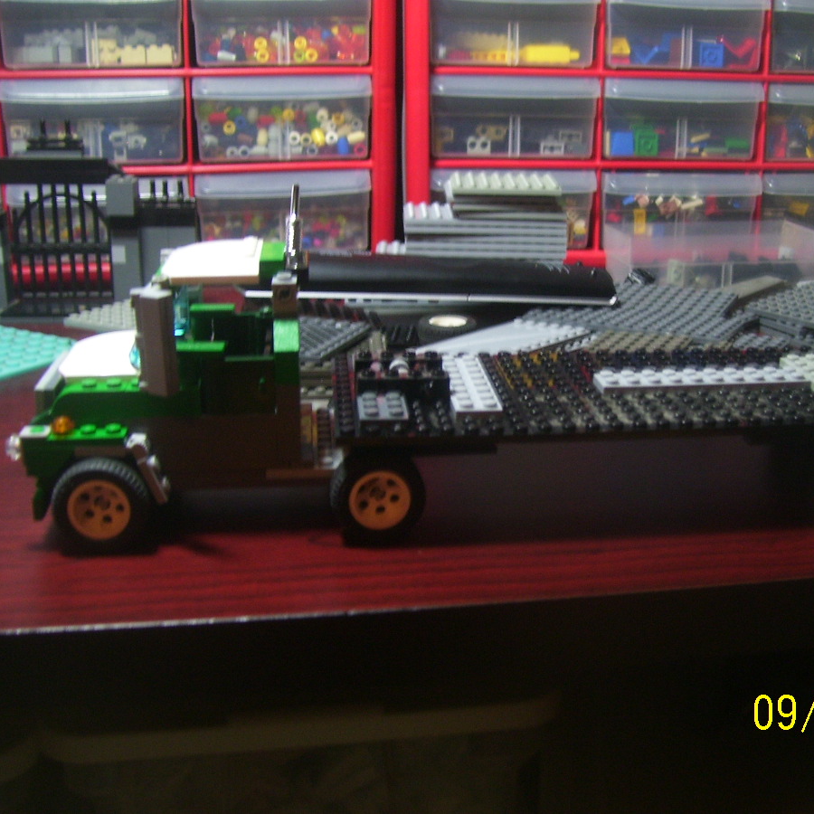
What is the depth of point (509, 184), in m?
0.701
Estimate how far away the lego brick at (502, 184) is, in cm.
70.3
